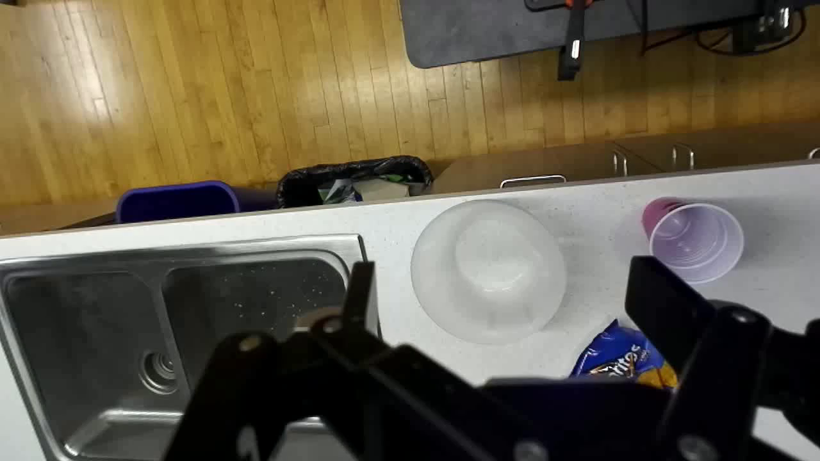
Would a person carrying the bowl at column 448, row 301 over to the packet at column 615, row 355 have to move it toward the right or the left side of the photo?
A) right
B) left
A
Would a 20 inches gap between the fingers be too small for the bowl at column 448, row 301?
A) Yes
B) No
B
